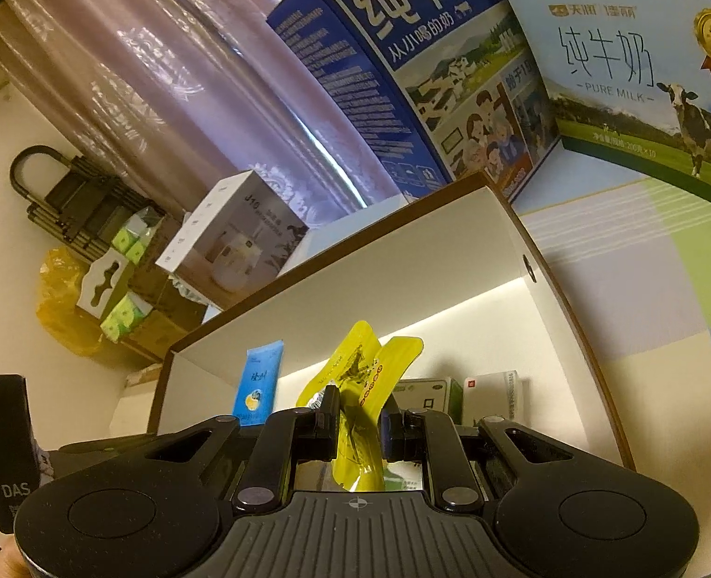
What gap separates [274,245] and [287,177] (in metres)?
1.044

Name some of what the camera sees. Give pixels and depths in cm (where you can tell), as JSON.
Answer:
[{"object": "yellow foil snack pouch", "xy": [358, 386], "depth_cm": 13.1}, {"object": "cartons", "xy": [432, 400]}, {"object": "cow", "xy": [693, 122]}]

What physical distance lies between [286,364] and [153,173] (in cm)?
161.4

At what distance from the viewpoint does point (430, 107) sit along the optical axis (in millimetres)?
245

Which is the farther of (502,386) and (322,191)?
(322,191)

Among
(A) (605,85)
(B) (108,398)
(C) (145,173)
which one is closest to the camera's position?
(A) (605,85)

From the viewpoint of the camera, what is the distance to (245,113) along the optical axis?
1.228m

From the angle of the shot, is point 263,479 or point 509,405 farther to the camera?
point 509,405

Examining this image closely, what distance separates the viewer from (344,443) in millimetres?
123

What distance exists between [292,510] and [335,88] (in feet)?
1.007

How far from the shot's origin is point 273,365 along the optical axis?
26.7cm

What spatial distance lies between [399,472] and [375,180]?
1.329 meters

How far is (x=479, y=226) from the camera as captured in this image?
0.790 ft

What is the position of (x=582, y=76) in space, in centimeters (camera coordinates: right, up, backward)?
(21.5, 20.8, -23.5)

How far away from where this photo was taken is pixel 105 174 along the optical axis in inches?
58.31

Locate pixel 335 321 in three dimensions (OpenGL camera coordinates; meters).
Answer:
(-0.018, -0.029, -0.312)

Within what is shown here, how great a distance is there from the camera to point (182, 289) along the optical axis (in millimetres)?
1032

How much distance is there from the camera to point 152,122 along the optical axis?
1.239m
